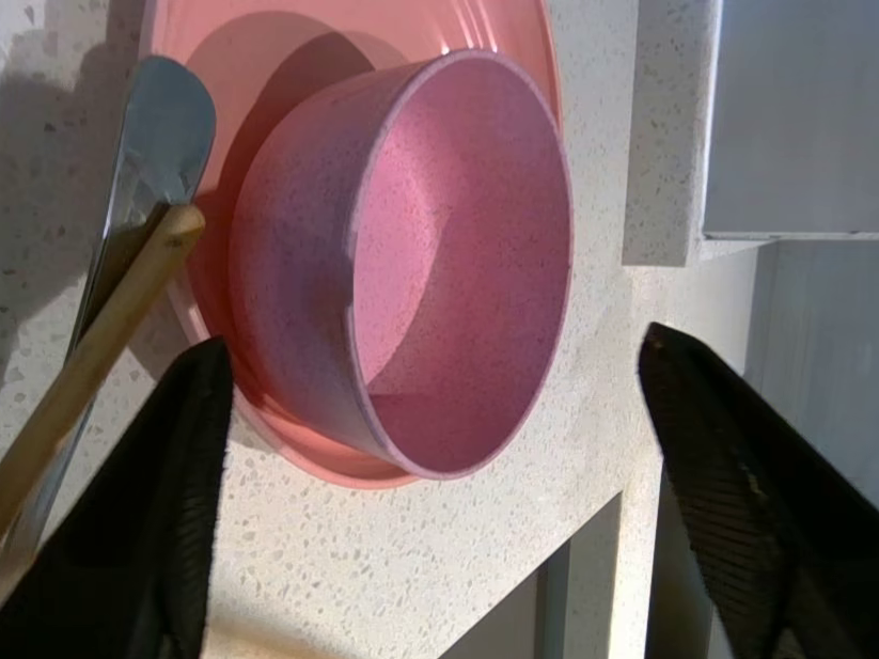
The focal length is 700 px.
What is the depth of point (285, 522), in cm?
22.2
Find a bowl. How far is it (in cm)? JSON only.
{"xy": [423, 256], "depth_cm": 24.3}
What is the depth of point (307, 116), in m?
0.162
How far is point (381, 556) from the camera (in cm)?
26.7
